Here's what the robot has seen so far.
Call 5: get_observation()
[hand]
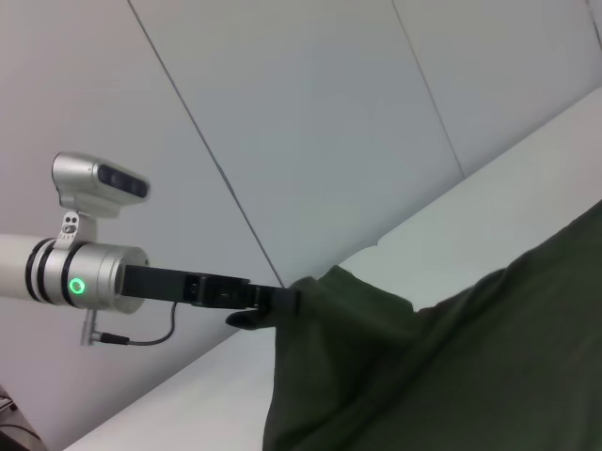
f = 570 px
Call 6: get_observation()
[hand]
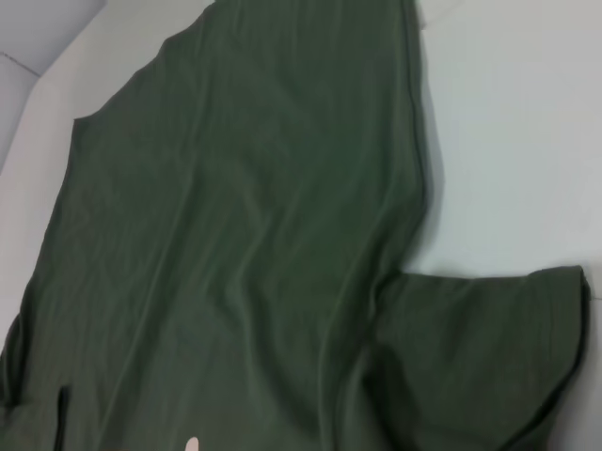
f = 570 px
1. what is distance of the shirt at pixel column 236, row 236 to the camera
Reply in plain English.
The image puts the shirt at pixel column 236, row 236 at a depth of 40.8 cm.
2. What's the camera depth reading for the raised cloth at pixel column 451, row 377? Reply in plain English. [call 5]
The camera is separated from the raised cloth at pixel column 451, row 377 by 49.3 cm.
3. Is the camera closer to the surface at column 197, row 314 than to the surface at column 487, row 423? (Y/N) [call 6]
N
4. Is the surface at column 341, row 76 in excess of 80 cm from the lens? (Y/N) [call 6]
N
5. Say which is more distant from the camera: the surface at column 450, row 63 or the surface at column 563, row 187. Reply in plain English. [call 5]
Of the two, the surface at column 450, row 63 and the surface at column 563, row 187, the farther is the surface at column 450, row 63.
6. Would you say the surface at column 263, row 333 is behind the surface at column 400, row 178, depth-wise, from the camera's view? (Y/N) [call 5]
N
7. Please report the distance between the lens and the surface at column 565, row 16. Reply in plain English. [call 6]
Looking through the camera, the surface at column 565, row 16 is about 29.0 cm away.
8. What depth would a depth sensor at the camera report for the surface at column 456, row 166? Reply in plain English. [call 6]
Seen from the camera, the surface at column 456, row 166 lies at a depth of 29.6 cm.
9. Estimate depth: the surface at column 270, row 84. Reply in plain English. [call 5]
From where the picture was taken, the surface at column 270, row 84 is about 84.5 cm away.
